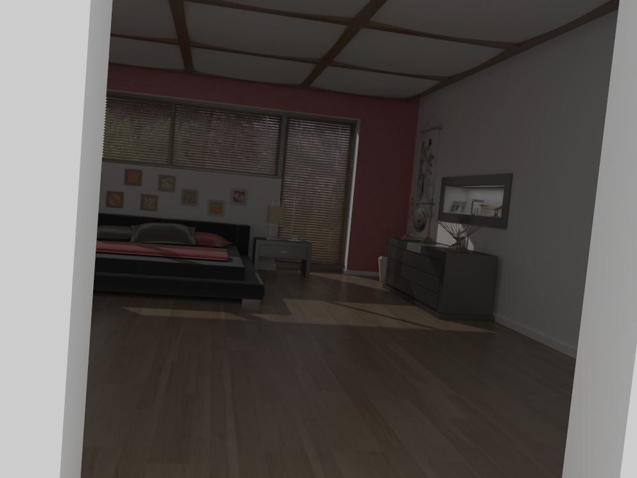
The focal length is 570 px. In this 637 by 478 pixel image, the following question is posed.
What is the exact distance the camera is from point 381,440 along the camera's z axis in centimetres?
236

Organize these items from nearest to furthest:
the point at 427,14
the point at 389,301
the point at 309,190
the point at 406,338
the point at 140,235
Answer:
the point at 427,14, the point at 406,338, the point at 389,301, the point at 140,235, the point at 309,190

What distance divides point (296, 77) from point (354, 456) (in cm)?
514

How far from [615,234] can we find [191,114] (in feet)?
21.9

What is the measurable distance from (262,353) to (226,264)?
6.03ft

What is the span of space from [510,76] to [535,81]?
1.56 ft

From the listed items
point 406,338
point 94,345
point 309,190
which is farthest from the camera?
point 309,190

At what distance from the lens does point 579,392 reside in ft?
4.79

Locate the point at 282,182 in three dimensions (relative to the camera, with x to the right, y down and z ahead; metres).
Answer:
(-0.49, -0.77, 7.70)

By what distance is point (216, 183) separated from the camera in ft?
23.8

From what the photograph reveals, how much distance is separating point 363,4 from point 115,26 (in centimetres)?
232

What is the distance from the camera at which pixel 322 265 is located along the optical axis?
7863 mm

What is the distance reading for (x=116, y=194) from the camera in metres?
7.05

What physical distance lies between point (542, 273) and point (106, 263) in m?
3.65

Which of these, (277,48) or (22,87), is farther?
(277,48)

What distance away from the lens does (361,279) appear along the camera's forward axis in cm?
741

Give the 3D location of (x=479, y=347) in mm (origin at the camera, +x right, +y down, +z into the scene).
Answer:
(1183, 796, 4194)

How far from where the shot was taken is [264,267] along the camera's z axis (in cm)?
744

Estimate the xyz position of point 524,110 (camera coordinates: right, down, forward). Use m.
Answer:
(1.84, -1.15, 5.07)

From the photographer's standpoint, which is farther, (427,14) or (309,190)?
(309,190)

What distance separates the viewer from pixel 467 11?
3.82 metres

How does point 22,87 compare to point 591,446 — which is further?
point 591,446

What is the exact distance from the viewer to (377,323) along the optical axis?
4708mm
